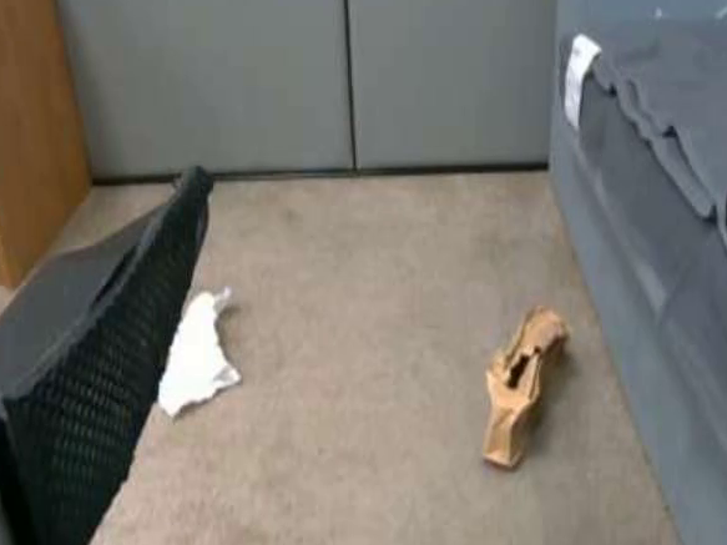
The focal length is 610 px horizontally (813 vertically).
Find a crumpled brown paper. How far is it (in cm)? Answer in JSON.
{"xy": [519, 385], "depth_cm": 69.6}
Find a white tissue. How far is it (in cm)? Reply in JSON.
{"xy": [193, 357], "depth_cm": 80.4}
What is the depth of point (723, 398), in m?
0.412
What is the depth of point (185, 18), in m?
1.131
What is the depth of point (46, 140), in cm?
108.5
